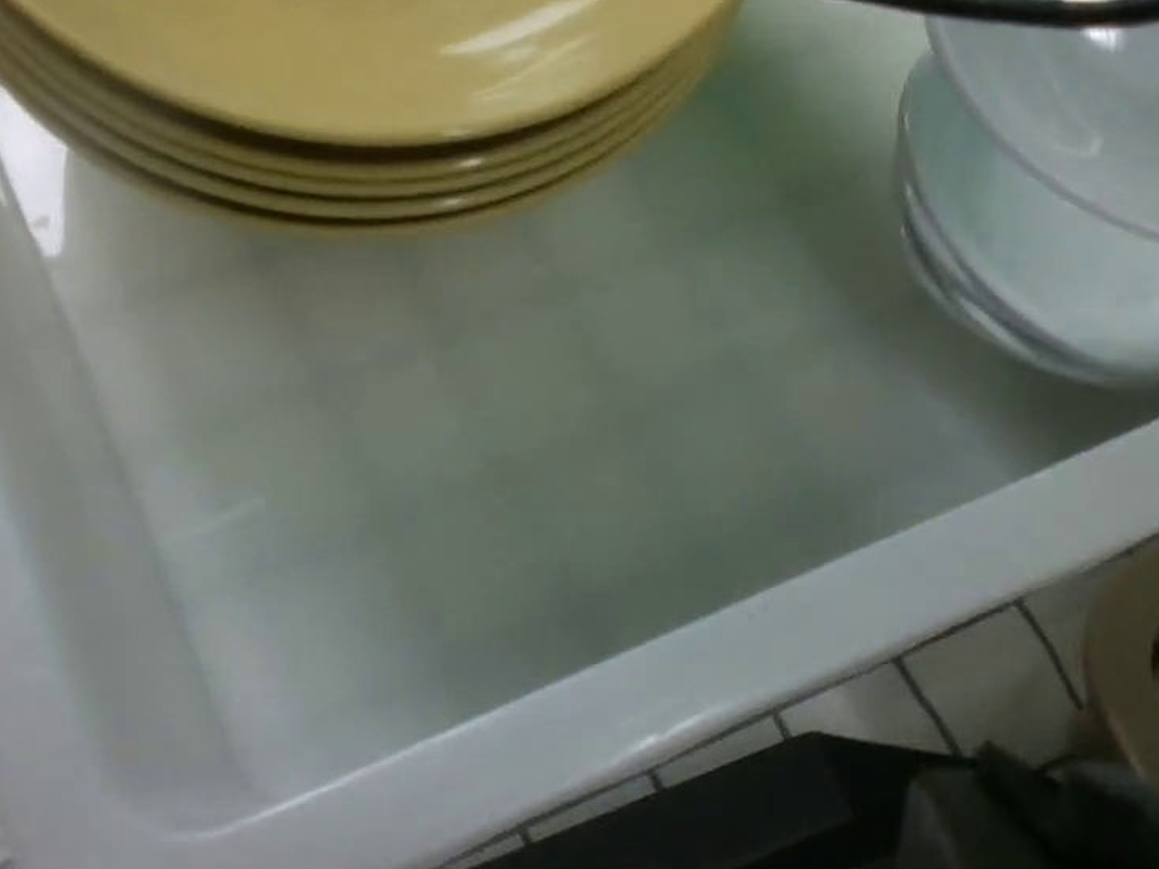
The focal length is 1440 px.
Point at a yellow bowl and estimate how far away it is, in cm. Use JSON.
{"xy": [331, 23], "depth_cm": 39.1}
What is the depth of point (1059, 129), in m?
0.342
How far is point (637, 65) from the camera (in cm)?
32.2
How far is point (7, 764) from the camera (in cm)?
25.1
